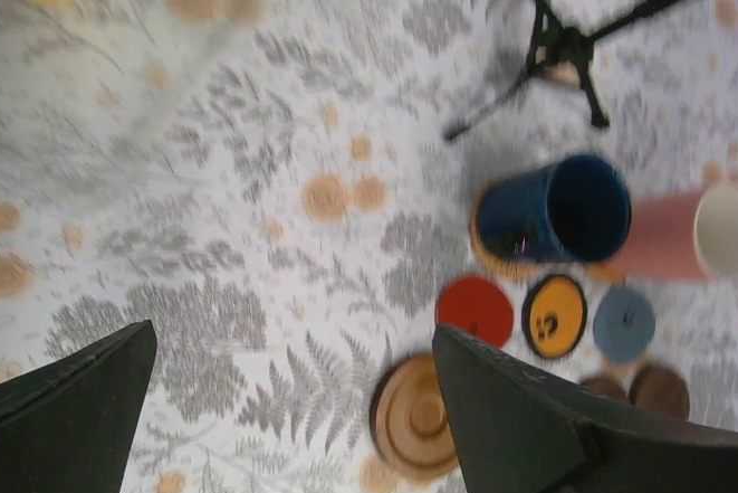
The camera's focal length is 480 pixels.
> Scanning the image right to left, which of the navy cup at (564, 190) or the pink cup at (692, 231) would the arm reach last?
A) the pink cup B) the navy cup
B)
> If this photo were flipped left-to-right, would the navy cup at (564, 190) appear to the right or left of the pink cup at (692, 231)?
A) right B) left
A)
